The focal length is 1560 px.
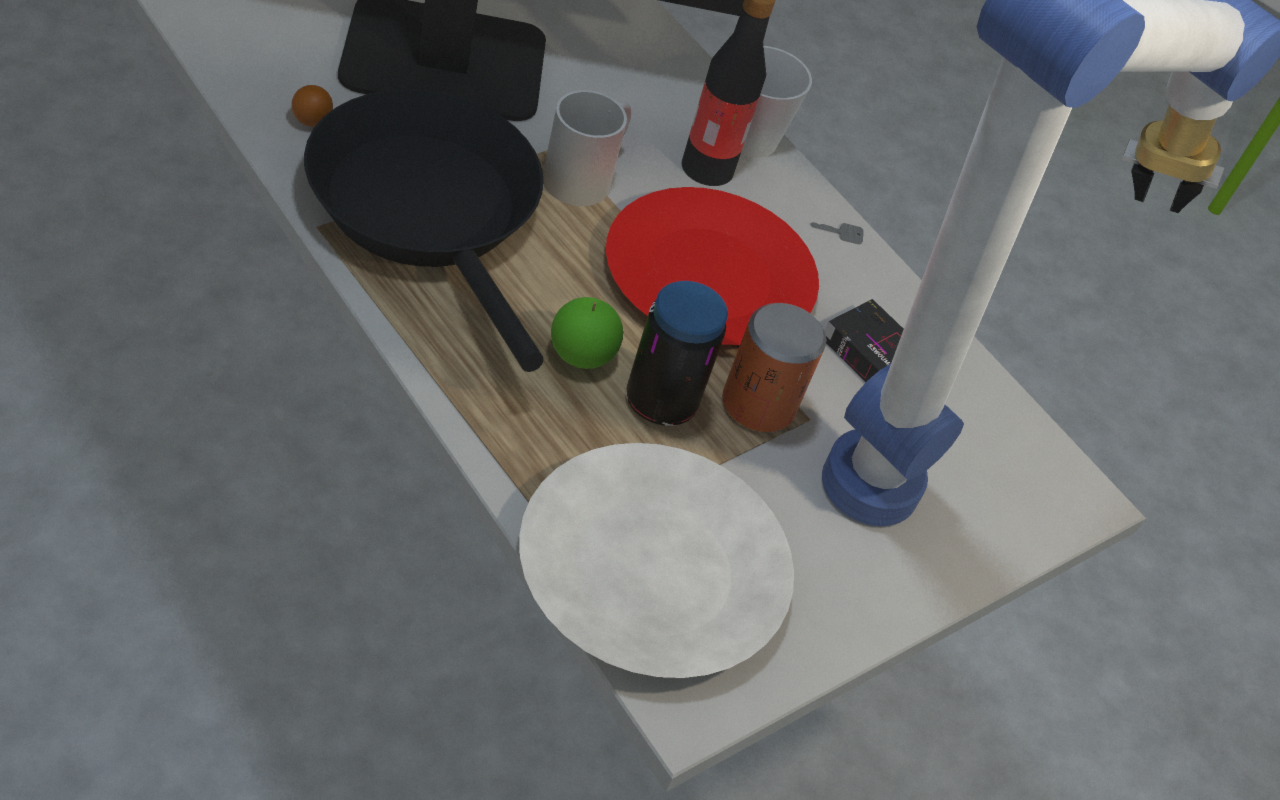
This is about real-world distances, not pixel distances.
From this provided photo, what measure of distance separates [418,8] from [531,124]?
21.3 centimetres

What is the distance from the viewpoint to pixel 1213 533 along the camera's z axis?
2.580 metres

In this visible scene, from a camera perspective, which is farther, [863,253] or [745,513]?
[863,253]

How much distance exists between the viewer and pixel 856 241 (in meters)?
1.694

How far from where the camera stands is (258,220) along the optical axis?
2.598 metres

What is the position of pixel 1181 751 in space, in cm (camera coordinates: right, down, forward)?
(79.5, 51.6, 228.9)

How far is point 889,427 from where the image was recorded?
4.497 feet

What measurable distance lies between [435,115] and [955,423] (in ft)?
2.142

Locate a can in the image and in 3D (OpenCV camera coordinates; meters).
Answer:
(773, 367), at (0.121, -0.030, 1.418)

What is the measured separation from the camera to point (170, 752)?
6.487ft

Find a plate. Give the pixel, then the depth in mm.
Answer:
(656, 560), 1366 mm

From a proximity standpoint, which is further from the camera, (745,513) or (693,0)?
(693,0)

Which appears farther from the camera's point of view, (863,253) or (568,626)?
(863,253)

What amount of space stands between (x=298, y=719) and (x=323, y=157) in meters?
0.819

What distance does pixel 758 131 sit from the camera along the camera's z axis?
5.638 feet

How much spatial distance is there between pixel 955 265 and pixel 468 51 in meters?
0.730

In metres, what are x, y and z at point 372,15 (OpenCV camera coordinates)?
(-0.303, -0.435, 1.764)

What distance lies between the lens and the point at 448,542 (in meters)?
2.265

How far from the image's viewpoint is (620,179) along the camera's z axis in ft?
5.532
